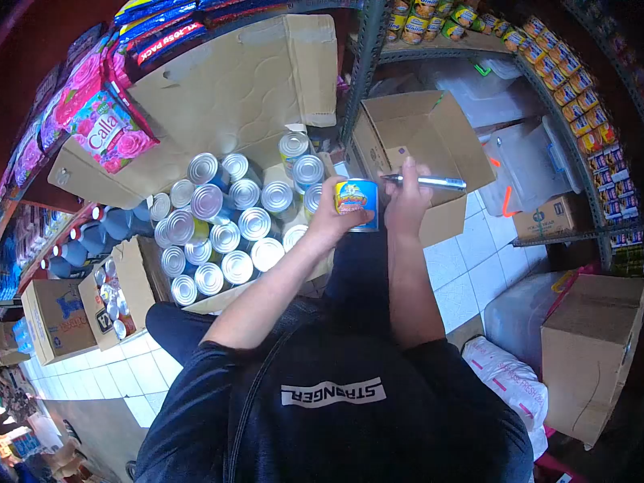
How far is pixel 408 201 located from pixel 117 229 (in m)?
0.884

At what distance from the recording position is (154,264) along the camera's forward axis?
694mm

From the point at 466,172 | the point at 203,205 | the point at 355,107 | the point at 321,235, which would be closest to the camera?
the point at 321,235

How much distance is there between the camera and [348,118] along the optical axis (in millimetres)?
659

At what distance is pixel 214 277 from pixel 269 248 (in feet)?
0.471

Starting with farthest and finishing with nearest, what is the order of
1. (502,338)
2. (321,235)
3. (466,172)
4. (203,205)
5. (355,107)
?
(502,338) > (466,172) > (355,107) > (203,205) > (321,235)

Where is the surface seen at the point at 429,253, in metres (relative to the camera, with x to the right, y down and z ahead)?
(0.420, 0.046, 0.901)

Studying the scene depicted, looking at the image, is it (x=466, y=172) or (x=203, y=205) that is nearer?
(x=203, y=205)

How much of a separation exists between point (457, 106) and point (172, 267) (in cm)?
86.7

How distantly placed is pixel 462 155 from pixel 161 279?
3.434 feet

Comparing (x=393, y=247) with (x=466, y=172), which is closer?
(x=393, y=247)

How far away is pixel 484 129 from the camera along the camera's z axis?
0.703 metres

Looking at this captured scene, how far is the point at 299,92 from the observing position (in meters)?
0.435

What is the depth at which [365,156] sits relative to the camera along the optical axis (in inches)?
25.77

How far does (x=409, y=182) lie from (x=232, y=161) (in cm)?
40.1

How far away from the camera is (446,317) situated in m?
0.877

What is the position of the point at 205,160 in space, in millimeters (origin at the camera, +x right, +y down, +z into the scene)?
(-239, -168, 450)

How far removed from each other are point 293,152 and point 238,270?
30.2cm

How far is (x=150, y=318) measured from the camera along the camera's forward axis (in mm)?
484

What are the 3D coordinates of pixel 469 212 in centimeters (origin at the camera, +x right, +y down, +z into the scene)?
(63.6, -12.4, 92.1)

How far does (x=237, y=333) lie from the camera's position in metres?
0.298

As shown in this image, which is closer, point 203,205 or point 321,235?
point 321,235

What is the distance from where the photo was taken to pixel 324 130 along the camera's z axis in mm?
704
